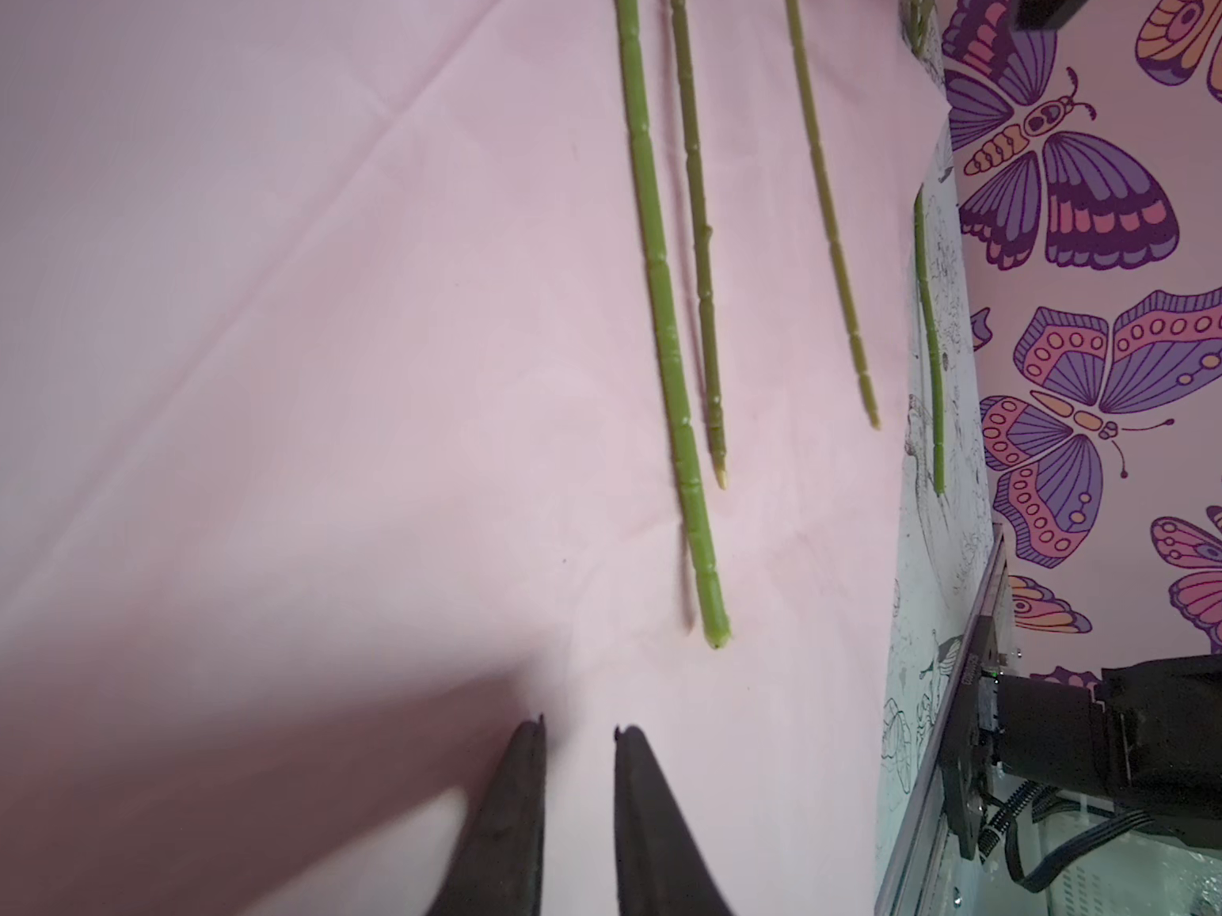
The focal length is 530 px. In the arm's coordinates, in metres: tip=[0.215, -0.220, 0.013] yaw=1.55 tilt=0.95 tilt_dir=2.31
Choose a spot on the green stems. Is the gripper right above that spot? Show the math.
Green stems: pixel (656, 260)
Where the gripper would land: (549, 752)
Gap right in the picture ≈ 0.029 m
Gap up in the picture ≈ 0.097 m
Picture right, in the arm's axes = (cos(yaw), sin(yaw)) = (cos(1.55), sin(1.55)) = (0.021, 1.000)
Picture up, in the arm's axes = (-sin(yaw), cos(yaw)) = (-1.000, 0.021)
Move = gap right × picture right + gap up × picture up = 0.029 × (0.021, 1.000) + 0.097 × (-1.000, 0.021) = (-0.096, 0.031) m
Goal = tip + move = (0.215, -0.220) + (-0.096, 0.031) = (0.119, -0.189) m
Length of the move = √((-0.096)² + 0.031²) = 0.101 m
Lined up (within 0.02 m)? 0.101 ≥ 0.02, so no
